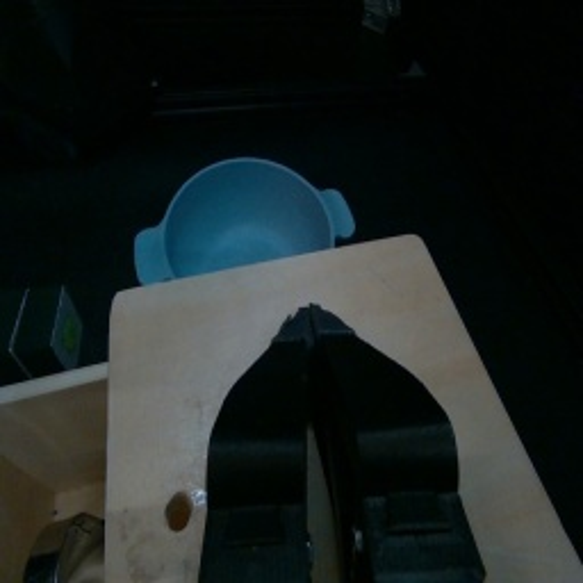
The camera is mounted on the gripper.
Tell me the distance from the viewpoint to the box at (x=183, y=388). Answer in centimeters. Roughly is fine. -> 13 centimeters.
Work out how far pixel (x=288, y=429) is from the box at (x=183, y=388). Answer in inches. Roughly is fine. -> 3 inches.
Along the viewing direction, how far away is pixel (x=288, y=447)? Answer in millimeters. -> 72 millimeters.
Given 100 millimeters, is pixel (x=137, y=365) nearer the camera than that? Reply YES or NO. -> NO.
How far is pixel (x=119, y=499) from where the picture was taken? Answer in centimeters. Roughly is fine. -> 11 centimeters.
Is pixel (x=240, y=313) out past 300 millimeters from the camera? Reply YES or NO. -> NO.
